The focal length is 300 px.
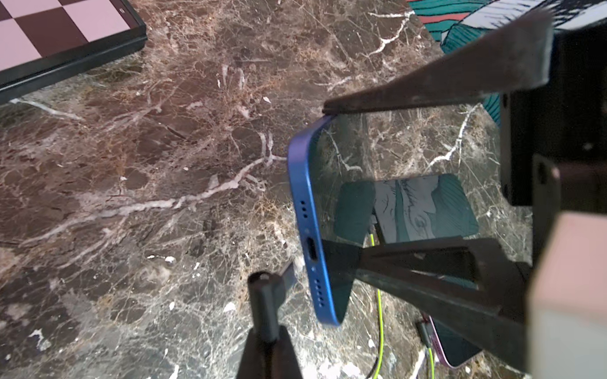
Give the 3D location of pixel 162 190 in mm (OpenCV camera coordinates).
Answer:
(-108, 1, 218)

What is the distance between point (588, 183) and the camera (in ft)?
0.318

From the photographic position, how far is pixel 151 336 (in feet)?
0.616

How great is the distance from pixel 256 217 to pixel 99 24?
0.601 feet

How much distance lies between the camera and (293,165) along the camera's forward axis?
9.7 cm

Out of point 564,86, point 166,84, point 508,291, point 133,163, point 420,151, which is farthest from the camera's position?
point 420,151

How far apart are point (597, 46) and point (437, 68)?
0.043 m

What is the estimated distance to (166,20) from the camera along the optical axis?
26.4 centimetres

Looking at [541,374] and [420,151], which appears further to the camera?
[420,151]

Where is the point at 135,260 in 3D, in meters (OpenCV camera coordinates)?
(-0.115, 0.045, 0.195)

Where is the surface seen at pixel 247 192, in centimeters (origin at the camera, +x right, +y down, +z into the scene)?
(-4.9, 0.2, 25.3)

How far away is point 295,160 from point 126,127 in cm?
18.4

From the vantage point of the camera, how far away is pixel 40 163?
18.1 centimetres

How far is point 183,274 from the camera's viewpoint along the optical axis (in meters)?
0.208

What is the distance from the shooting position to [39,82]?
18.8 cm

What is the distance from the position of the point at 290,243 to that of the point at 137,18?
0.212 metres

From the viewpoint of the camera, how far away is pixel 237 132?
26.6 centimetres

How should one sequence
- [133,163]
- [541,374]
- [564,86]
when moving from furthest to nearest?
[133,163] → [564,86] → [541,374]

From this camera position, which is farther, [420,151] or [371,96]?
[420,151]

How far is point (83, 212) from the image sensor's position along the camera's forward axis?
0.186 meters

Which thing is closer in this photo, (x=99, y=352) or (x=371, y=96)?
(x=371, y=96)

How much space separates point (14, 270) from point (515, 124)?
10.52 inches

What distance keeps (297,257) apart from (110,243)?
0.469 feet
